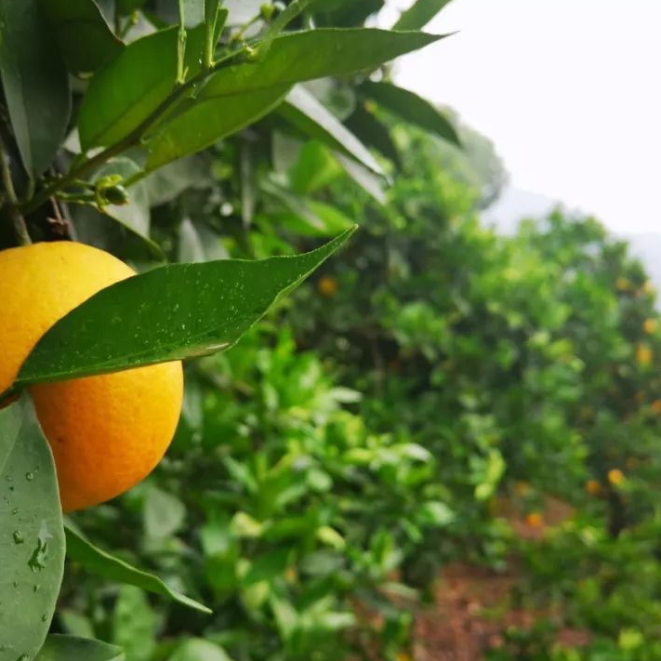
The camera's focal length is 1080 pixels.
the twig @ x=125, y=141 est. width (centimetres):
0.3
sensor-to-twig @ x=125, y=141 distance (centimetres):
30.8
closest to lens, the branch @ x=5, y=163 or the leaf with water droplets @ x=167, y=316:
leaf with water droplets
